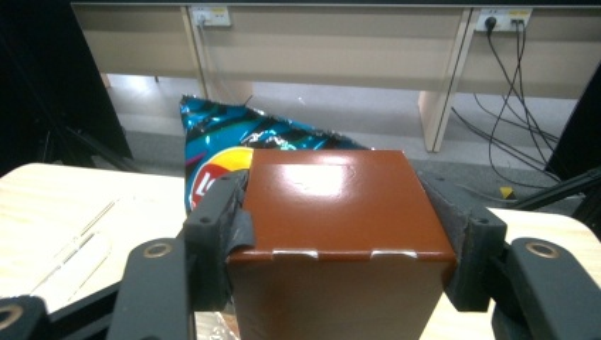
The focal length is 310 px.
how far is it the point at (488, 132) to the point at (197, 72)
In metres, please.
Answer:
1.55
how far is it the point at (539, 105) to the point at (413, 88)
In metres, please.
Answer:
0.72
how far is it the point at (44, 99) to the point at (434, 29)
In metres, please.
Answer:
1.50
